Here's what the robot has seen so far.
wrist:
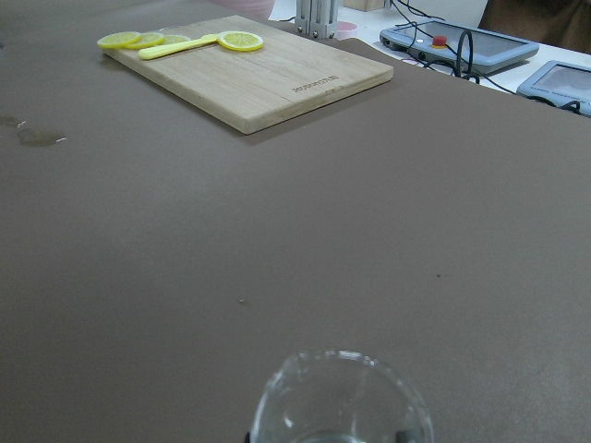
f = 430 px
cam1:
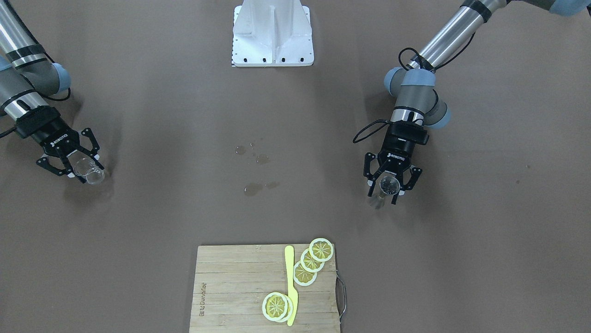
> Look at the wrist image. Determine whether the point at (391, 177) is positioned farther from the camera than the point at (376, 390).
yes
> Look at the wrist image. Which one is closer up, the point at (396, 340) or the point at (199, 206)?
the point at (396, 340)
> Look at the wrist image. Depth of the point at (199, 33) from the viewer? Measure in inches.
24.7 in
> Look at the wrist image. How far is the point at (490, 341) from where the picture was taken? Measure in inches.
9.3 in
